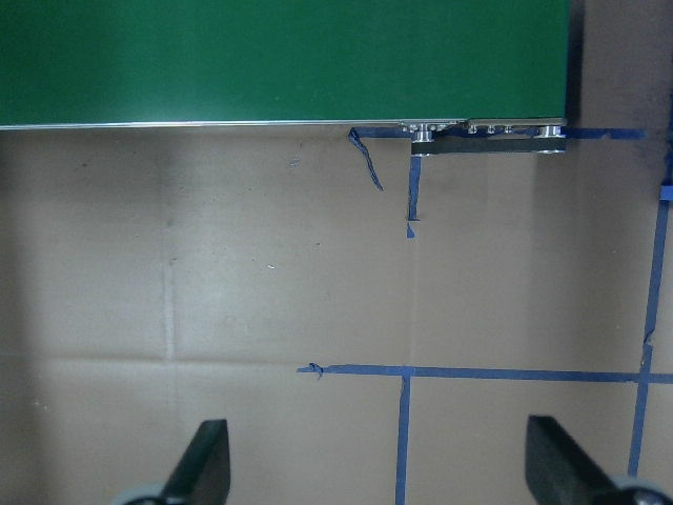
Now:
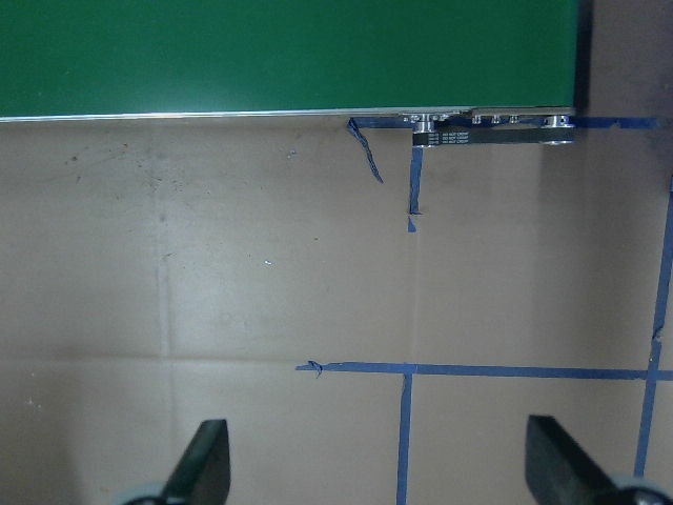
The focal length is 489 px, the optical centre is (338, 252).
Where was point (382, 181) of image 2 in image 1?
[382, 188]
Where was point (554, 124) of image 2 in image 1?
[546, 134]
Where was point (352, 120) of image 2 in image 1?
[353, 130]
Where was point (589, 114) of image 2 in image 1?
[580, 125]
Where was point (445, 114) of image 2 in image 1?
[442, 124]
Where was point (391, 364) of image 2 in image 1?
[390, 366]
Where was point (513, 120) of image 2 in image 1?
[508, 130]
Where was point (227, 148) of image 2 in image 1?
[233, 156]
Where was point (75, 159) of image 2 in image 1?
[85, 165]
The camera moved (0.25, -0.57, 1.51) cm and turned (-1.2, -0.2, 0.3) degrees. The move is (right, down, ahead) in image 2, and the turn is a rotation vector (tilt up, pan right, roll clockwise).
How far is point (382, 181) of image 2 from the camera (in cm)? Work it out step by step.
Same point in image 1: (382, 188)
Lens distortion: small
Corrected for the turn = (382, 188) rotated by (1.2, 0.2, -0.3) degrees = (383, 177)
Disparity in y = 177 − 181 = -4 px, too small to triangulate
Depth ≈ 46.3 cm
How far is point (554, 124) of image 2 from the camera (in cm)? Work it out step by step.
Same point in image 1: (546, 134)
Lens distortion: small
Corrected for the turn = (546, 134) rotated by (1.2, 0.2, -0.3) degrees = (548, 122)
Disparity in x = 548 − 554 = -6 px, too small to triangulate
Depth ≈ 37.7 cm
